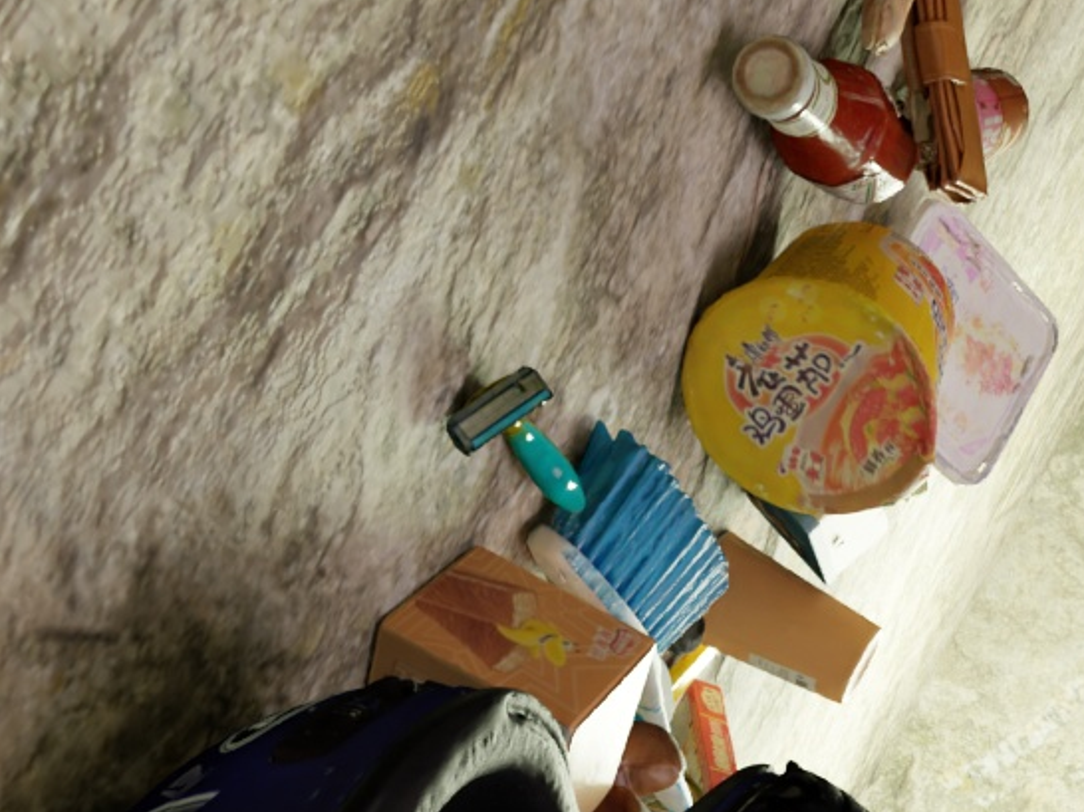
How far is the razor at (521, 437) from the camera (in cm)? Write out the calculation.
Edges: (487, 385), (577, 513)
True size across the view ≈ 6.6 cm
Size in the image = sqrt((577 - 487)^2 + (513 - 385)^2) = 156 px
Focal length ≈ 1820 px
Depth = focal length * true size / size in the image = 1820 * 6.6 / 156 = 77.0 cm
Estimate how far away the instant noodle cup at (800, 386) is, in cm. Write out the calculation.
Edges: (817, 225), (815, 515)
True size across the view ≈ 15.5 cm
Size in the image = sqrt((817 - 815)^2 + (515 - 225)^2) = 290 px
Depth = focal length * true size / size in the image = 1820 * 15.5 / 290 = 97.3 cm
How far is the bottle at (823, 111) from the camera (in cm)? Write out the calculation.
Edges: (764, 37), (886, 200)
True size across the view ≈ 9.7 cm
Size in the image = sqrt((886 - 764)^2 + (200 - 37)^2) = 204 px
Depth = focal length * true size / size in the image = 1820 * 9.7 / 204 = 86.5 cm
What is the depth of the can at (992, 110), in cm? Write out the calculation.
Edges: (905, 113), (1031, 113)
True size across the view ≈ 7.8 cm
Size in the image = 1031 - 905 = 126 px
Depth = focal length * true size / size in the image = 1820 * 7.8 / 126 = 112.7 cm
